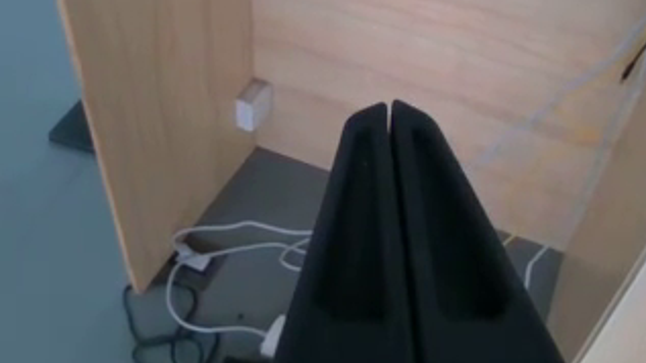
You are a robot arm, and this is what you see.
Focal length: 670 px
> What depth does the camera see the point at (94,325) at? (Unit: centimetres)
131.8 centimetres
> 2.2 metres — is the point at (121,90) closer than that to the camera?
yes
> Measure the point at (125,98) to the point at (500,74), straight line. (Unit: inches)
25.3 inches
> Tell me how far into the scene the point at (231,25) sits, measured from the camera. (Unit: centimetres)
128.4 centimetres
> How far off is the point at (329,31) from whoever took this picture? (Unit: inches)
51.3 inches
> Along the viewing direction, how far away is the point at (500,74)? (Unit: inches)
47.7 inches
